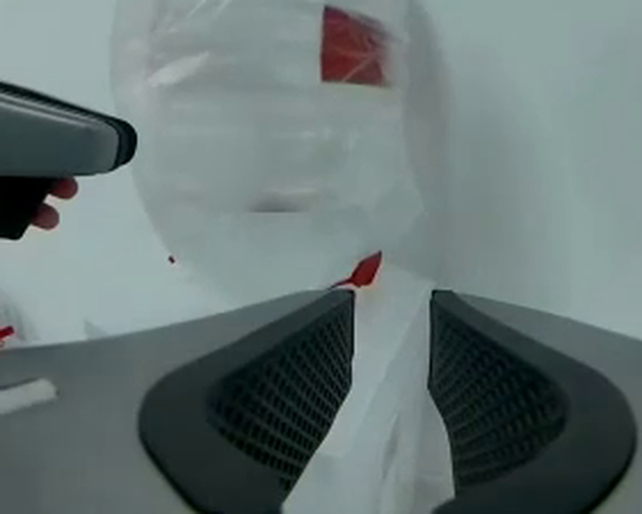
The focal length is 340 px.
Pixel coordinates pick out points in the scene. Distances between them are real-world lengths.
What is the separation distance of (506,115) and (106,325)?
23.03 inches

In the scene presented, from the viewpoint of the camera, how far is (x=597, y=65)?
0.931 ft

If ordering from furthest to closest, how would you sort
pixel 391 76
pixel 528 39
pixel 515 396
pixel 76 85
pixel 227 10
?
1. pixel 76 85
2. pixel 528 39
3. pixel 391 76
4. pixel 227 10
5. pixel 515 396

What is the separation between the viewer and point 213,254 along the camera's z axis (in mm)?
309

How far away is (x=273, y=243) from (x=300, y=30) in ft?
0.521

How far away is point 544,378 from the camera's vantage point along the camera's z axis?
6.9 centimetres

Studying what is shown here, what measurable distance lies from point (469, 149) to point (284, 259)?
0.269m

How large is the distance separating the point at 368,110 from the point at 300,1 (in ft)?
0.318

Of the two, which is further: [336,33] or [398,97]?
[398,97]

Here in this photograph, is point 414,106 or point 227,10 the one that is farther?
point 414,106

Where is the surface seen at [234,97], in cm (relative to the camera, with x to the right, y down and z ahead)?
(-6.3, -10.5, 22.0)

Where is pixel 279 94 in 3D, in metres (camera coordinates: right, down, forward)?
(-0.031, -0.107, 0.216)

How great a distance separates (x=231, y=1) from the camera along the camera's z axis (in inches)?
7.57

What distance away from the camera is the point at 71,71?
1.781ft

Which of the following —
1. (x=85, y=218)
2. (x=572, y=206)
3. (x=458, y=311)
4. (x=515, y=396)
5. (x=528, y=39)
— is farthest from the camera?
(x=85, y=218)

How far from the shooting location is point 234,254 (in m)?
0.294

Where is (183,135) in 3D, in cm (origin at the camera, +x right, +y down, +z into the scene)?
(-10.6, -8.5, 24.8)

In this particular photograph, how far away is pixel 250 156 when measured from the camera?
236mm

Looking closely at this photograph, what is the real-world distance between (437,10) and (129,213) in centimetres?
47.5

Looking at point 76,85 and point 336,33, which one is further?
point 76,85

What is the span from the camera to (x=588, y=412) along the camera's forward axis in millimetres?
56

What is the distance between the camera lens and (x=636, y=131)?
11.61 inches

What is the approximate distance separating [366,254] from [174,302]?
0.222 m
